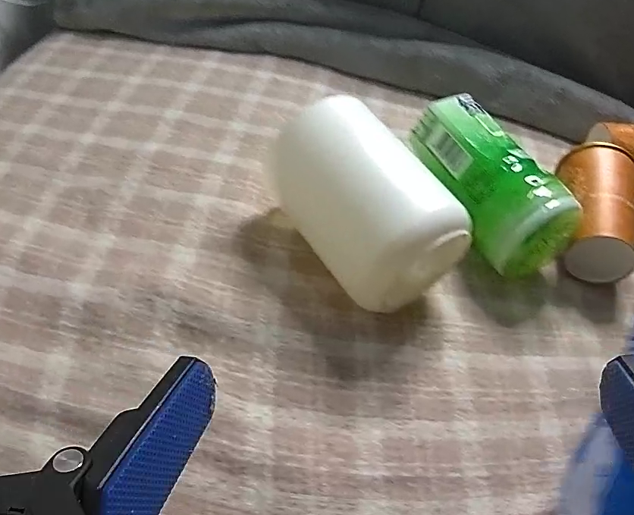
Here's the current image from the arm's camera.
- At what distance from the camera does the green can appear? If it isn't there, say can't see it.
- approx. 246 mm
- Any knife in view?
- no
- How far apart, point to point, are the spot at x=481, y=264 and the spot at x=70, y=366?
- approx. 235 mm
